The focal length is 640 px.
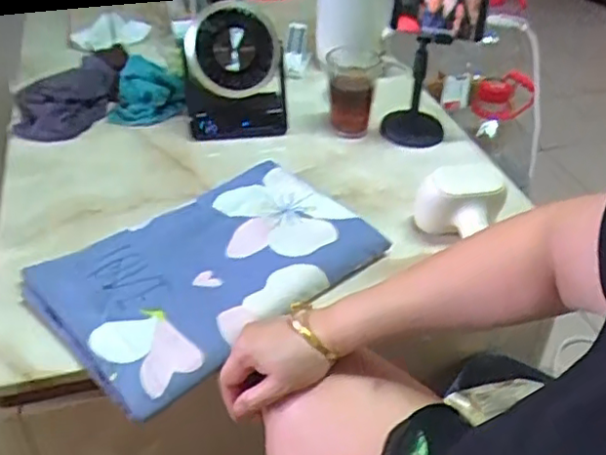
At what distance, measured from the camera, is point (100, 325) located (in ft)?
2.320

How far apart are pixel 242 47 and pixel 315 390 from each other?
56.8 centimetres

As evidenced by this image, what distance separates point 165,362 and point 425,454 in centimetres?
28.8

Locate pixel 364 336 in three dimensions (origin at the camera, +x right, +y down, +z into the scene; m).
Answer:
(0.056, 0.098, 0.574)

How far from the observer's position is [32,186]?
924 mm

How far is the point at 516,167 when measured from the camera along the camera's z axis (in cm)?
132.9

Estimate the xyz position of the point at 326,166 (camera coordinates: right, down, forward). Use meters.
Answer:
(0.037, -0.096, 1.002)

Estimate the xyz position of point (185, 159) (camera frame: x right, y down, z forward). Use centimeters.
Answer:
(-18.4, -10.7, 102.0)

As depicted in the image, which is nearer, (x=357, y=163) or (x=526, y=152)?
(x=357, y=163)

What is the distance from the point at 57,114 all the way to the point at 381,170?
54.4 centimetres

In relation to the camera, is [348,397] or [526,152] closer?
[348,397]

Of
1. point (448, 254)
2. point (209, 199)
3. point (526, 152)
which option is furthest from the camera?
point (526, 152)

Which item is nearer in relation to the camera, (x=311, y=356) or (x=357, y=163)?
(x=311, y=356)

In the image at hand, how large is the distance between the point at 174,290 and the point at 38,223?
0.223 meters

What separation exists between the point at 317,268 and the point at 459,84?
99.5 centimetres

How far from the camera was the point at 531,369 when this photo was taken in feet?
2.931

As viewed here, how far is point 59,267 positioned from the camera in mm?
762

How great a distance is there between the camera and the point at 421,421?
0.576 metres

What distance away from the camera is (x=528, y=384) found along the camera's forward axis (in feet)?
2.923

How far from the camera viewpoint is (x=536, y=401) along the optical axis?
36.4 cm

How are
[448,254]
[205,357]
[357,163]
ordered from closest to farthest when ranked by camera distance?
[448,254] → [205,357] → [357,163]

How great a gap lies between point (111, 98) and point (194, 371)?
0.593m

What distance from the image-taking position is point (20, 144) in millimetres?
1070
